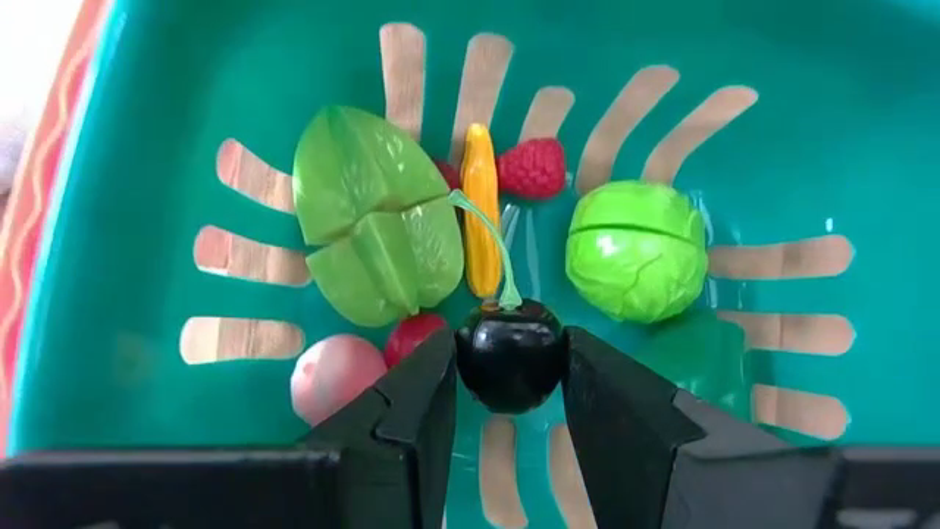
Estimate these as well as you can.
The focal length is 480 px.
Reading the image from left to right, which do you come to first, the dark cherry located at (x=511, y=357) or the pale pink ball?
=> The pale pink ball.
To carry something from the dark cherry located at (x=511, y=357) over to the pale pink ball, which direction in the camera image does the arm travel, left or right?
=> Left.
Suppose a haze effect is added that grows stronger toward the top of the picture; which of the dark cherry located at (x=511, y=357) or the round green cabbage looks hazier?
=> The round green cabbage.
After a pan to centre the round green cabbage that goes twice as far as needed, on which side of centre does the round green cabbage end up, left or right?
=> Left.
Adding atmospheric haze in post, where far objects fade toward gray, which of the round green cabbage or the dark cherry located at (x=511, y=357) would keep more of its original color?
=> The dark cherry.
